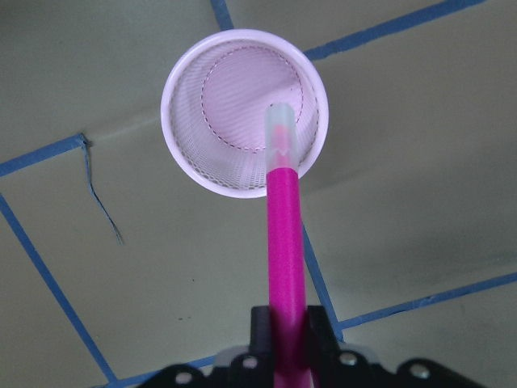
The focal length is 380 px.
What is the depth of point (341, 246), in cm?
33.5
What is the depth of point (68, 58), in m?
0.287
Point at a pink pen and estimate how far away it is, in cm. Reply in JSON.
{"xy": [287, 306], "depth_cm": 14.8}
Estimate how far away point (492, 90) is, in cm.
28.6
